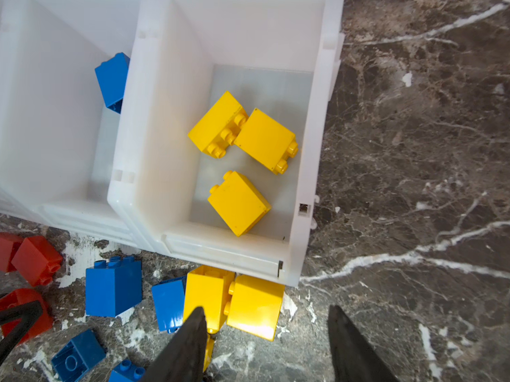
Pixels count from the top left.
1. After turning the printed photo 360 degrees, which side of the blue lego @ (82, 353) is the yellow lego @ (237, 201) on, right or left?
right
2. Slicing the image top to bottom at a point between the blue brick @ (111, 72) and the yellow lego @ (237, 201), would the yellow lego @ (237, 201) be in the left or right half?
right
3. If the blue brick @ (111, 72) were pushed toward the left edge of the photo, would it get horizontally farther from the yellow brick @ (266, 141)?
yes
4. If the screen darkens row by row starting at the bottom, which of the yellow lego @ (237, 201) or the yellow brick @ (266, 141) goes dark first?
the yellow lego
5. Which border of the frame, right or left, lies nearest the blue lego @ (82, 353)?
left
